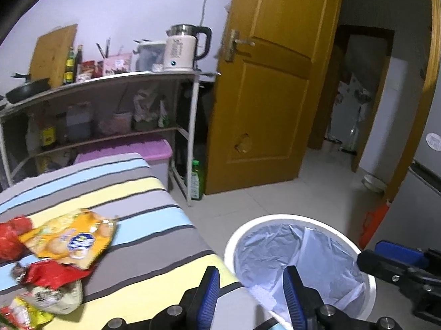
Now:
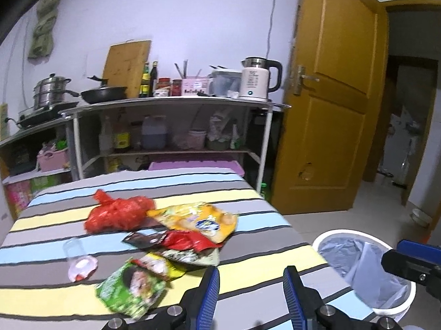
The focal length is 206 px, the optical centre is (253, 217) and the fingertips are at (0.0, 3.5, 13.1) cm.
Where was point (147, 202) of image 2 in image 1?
[24, 222]
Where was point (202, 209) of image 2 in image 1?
[78, 219]
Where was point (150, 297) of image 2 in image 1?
out of view
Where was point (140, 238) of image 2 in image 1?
[17, 272]
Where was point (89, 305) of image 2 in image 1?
out of view
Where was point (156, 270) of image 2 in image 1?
[21, 320]
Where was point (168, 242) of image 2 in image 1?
[32, 278]
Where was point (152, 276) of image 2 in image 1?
out of view
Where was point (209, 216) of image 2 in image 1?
[86, 228]
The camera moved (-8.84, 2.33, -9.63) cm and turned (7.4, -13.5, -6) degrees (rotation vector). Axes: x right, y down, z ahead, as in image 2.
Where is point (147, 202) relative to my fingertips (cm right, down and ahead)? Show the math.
In image 1: (24, 222)
Lens distortion: too large to triangulate
Depth: about 28.7 cm
Right of the camera: about -16.3 cm
Down from the camera: about -2.3 cm
Offset = (right, down, depth) - fingertips = (-16.3, -2.3, 28.7) - (0.0, 3.5, 13.1) = (-16.3, -5.8, 15.6) cm
Is that point where the fingertips would close? no
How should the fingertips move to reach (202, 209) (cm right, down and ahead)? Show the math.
In image 1: (78, 219)
Lens distortion: too large to triangulate
Depth: about 33.5 cm
Right of the camera: about -8.5 cm
Down from the camera: about -1.4 cm
Offset = (right, down, depth) - fingertips = (-8.5, -1.4, 33.5) - (0.0, 3.5, 13.1) = (-8.5, -4.9, 20.4) cm
Is that point where the fingertips would close? no
